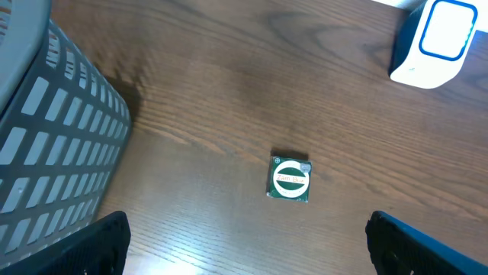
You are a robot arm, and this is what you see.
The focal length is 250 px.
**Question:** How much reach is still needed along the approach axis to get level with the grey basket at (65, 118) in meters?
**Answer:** 0.121

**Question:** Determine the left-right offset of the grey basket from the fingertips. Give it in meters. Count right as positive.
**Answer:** -0.151

